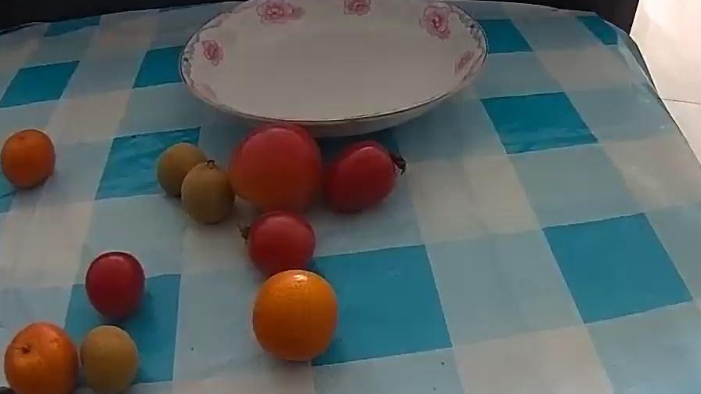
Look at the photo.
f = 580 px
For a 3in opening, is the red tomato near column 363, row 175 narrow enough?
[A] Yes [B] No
A
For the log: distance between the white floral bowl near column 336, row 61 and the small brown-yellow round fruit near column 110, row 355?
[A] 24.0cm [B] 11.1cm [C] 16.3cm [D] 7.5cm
A
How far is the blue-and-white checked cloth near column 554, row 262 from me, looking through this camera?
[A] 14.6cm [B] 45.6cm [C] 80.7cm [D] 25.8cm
D
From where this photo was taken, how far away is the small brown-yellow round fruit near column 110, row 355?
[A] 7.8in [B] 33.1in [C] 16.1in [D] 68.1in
A
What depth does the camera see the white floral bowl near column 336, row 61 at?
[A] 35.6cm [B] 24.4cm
A
